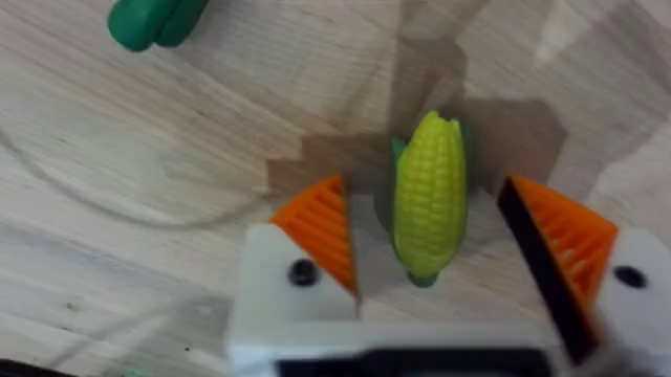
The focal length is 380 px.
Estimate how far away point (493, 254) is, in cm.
22.5
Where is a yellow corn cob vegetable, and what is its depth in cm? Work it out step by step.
Position in the image: (430, 195)
Edges: (394, 197), (464, 197)
Apparent span = 464 − 394 = 70 px
Real span ≈ 3.2 cm
Depth = focal length × real span / apparent span = 380 × 3.2 / 70 = 17.4 cm
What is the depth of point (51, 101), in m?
0.178
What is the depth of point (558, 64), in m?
0.174
